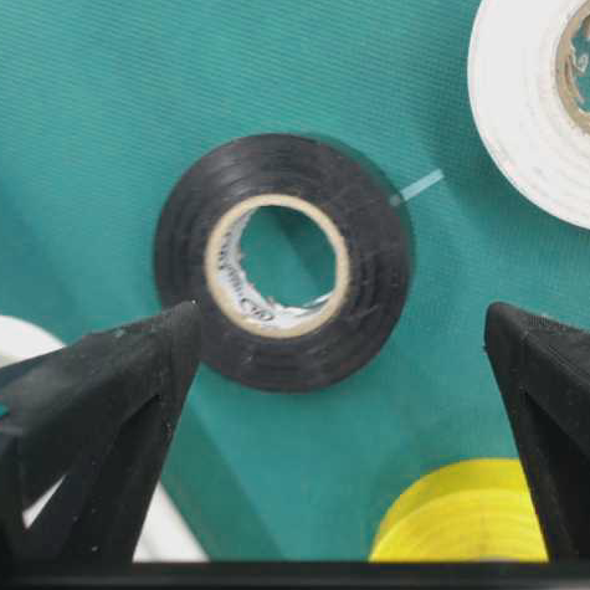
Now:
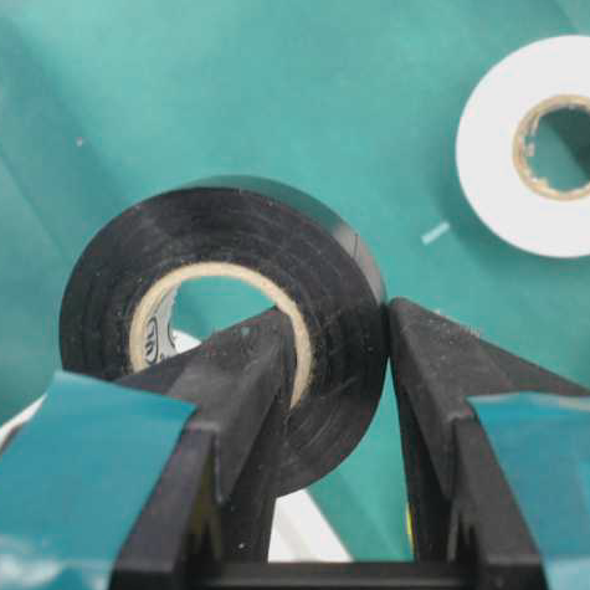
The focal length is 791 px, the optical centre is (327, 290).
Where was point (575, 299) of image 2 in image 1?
out of view
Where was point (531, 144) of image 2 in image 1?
[584, 54]
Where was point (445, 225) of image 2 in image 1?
[437, 172]
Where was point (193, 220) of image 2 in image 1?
moved
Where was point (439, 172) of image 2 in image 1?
[433, 90]
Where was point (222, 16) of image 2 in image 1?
out of view
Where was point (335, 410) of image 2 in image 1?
moved
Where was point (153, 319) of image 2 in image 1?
moved
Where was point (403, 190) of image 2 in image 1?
[377, 116]
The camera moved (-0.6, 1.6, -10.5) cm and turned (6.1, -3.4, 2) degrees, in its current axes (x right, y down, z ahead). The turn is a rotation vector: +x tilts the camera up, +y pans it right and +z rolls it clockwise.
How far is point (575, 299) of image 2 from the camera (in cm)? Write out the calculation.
In image 1: out of view, so can't triangulate
Depth by eye ≈ 30.7 cm
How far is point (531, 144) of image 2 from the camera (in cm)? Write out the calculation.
In image 1: (584, 54)
Lens distortion: small
With the camera's turn undone = (584, 54) rotated by (-6.1, 3.4, -2) degrees = (622, 130)
Parallax in x = 622 - 531 = 91 px
Pixels from centre = 622 - 327 = 295 px
Depth = (focal length * move right - pixels from centre * move ahead) / parallax = (791 * (-0.6) - 295 * (-10.5)) / 91 = (-474.6 - (-3097.5)) / 91 = 2622.9 / 91 = 28.8 cm
